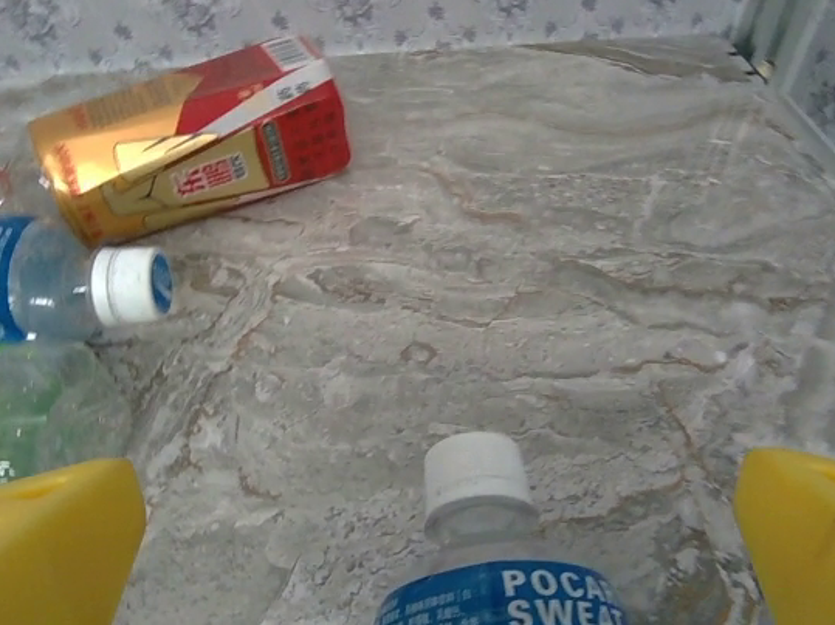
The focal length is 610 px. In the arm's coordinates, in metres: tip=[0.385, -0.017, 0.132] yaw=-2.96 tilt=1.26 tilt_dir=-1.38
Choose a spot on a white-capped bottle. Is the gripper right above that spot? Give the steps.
White-capped bottle: pixel (493, 549)
Going straight down, the gripper lands at: (447, 602)
Error right in the picture ≈ 0.011 m
Error up in the picture ≈ 0.012 m
Picture right, in the arm's axes = (cos(yaw), sin(yaw)) = (cos(-2.96), sin(-2.96)) = (-0.984, -0.181)
Picture up, in the arm's axes = (-sin(yaw), cos(yaw)) = (0.181, -0.984)
Move = error right × picture right + error up × picture up = 0.011 × (-0.984, -0.181) + 0.012 × (0.181, -0.984) = (-0.009, -0.014) m
New position = tip + move = (0.385, -0.017) + (-0.009, -0.014) = (0.376, -0.031) m
Distance to move = √((-0.009)² + (-0.014)²) = 0.017 m
Lined up (within 0.02 m)? 0.017 < 0.02, so yes
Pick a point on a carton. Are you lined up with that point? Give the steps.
Carton: pixel (191, 138)
Going straight down, the gripper lands at: (447, 602)
Error right in the picture ≈ -0.111 m
Error up in the picture ≈ 0.191 m
Picture right, in the arm's axes = (cos(yaw), sin(yaw)) = (cos(-2.96), sin(-2.96)) = (-0.984, -0.181)
Picture up, in the arm's axes = (-sin(yaw), cos(yaw)) = (0.181, -0.984)
Move = error right × picture right + error up × picture up = -0.111 × (-0.984, -0.181) + 0.191 × (0.181, -0.984) = (0.144, -0.168) m
New position = tip + move = (0.385, -0.017) + (0.144, -0.168) = (0.529, -0.185) m
Distance to move = √(0.144² + (-0.168)²) = 0.221 m
Lined up (within 0.02 m)? 0.221 ≥ 0.02, so no
